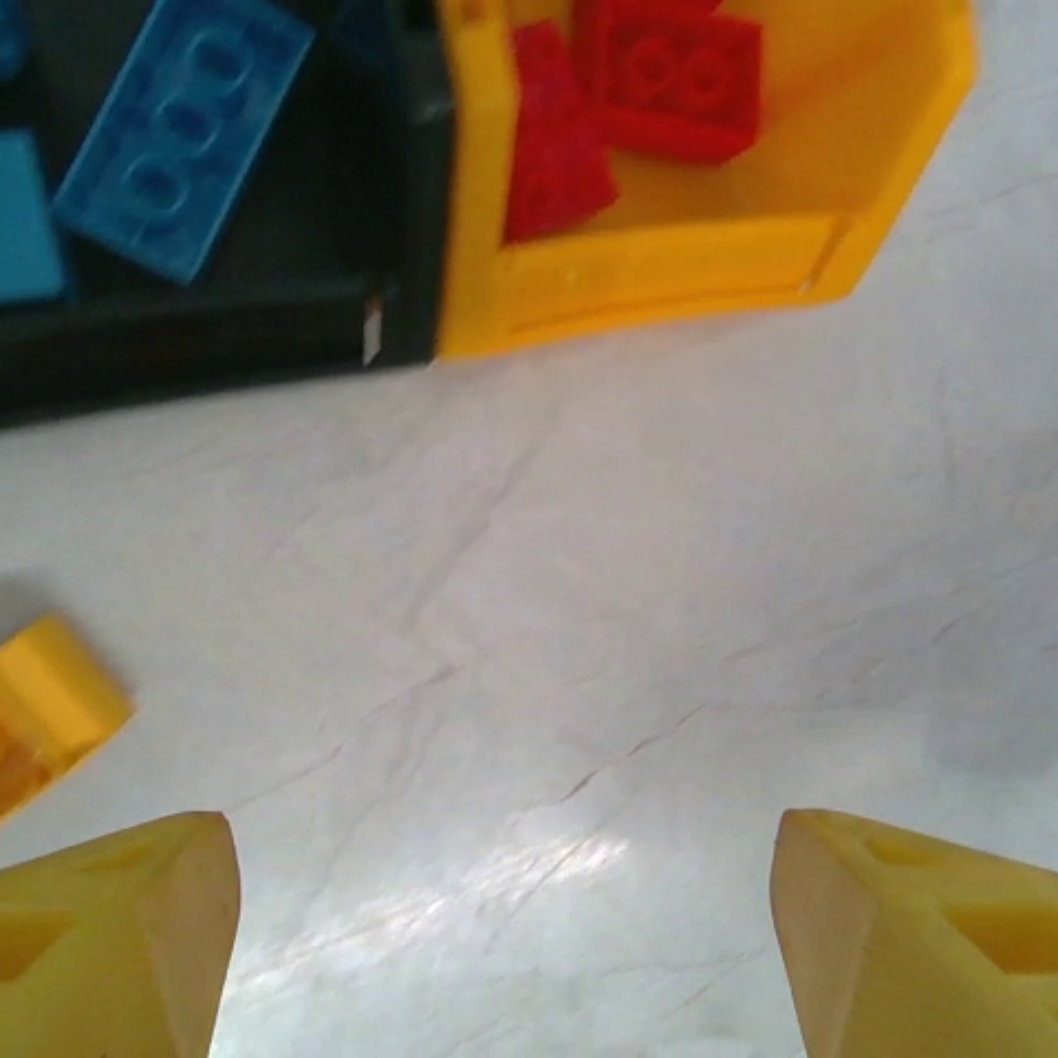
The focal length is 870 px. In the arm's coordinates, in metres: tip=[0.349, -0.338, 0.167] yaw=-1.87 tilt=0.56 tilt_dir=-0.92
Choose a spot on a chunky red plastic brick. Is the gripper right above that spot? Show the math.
Chunky red plastic brick: at (668, 71)
Going straight down, the gripper lands at: (314, 661)
Error right in the image ≈ 0.088 m
Error up in the image ≈ 0.154 m
Image right, in the arm's axes = (cos(yaw), sin(yaw)) = (cos(-1.87), sin(-1.87)) = (-0.295, -0.956)
Image up, in the arm's axes = (-sin(yaw), cos(yaw)) = (0.956, -0.295)
Move = error right × image right + error up × image up = 0.088 × (-0.295, -0.956) + 0.154 × (0.956, -0.295) = (0.121, -0.130) m
Target = tip + move = (0.349, -0.338) + (0.121, -0.130) = (0.470, -0.468) m
Distance to move = √(0.121² + (-0.130)²) = 0.178 m
Lined up (within 0.02 m)? 0.178 ≥ 0.02, so no
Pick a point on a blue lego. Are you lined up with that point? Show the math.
Blue lego: at (164, 164)
Going straight down, the gripper lands at: (314, 661)
Error right in the image ≈ -0.036 m
Error up in the image ≈ 0.116 m
Image right, in the arm's axes = (cos(yaw), sin(yaw)) = (cos(-1.87), sin(-1.87)) = (-0.295, -0.956)
Image up, in the arm's axes = (-sin(yaw), cos(yaw)) = (0.956, -0.295)
Move = error right × image right + error up × image up = -0.036 × (-0.295, -0.956) + 0.116 × (0.956, -0.295) = (0.122, 0.000) m
Target = tip + move = (0.349, -0.338) + (0.122, 0.000) = (0.471, -0.338) m
Distance to move = √(0.122² + 0.000²) = 0.122 m
Lined up (within 0.02 m)? 0.122 ≥ 0.02, so no
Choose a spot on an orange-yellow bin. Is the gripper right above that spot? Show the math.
Orange-yellow bin: at (770, 230)
Going straight down, the gripper lands at: (314, 661)
Error right in the image ≈ 0.105 m
Error up in the image ≈ 0.108 m
Image right, in the arm's axes = (cos(yaw), sin(yaw)) = (cos(-1.87), sin(-1.87)) = (-0.295, -0.956)
Image up, in the arm's axes = (-sin(yaw), cos(yaw)) = (0.956, -0.295)
Move = error right × image right + error up × image up = 0.105 × (-0.295, -0.956) + 0.108 × (0.956, -0.295) = (0.072, -0.132) m
Target = tip + move = (0.349, -0.338) + (0.072, -0.132) = (0.421, -0.470) m
Distance to move = √(0.072² + (-0.132)²) = 0.150 m
Lined up (within 0.02 m)? 0.150 ≥ 0.02, so no
